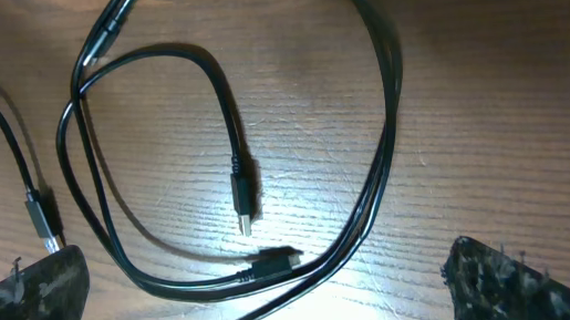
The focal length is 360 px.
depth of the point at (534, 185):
17.3 centimetres
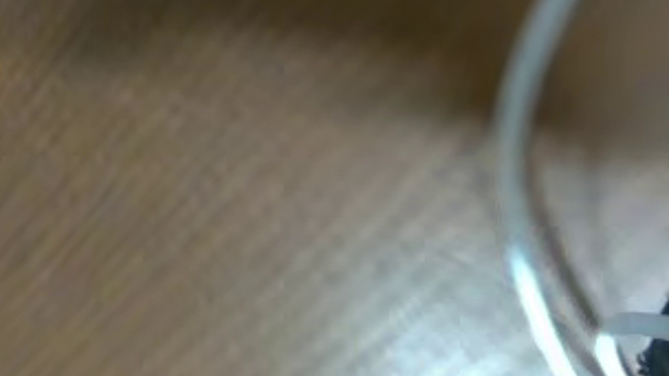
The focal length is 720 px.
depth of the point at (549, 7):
12.9 centimetres
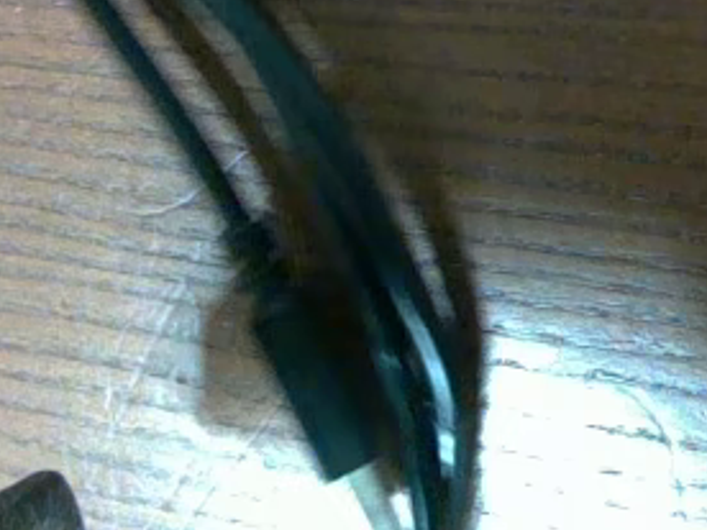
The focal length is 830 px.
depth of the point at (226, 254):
10.9 centimetres
